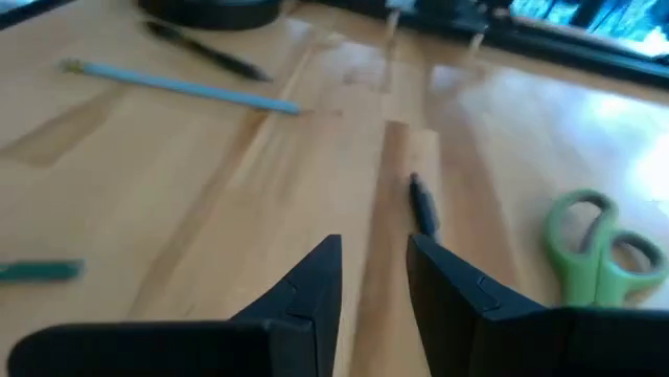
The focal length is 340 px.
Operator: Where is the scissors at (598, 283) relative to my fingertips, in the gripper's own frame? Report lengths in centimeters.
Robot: Right 13.4 centimeters, down 6.0 centimeters, forward 6.4 centimeters
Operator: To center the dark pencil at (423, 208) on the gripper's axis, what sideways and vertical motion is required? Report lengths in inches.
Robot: Right 1.6 inches, down 1.2 inches
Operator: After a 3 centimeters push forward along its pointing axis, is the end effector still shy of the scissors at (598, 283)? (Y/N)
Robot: Y
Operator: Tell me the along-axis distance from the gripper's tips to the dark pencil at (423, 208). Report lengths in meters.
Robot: 0.098 meters
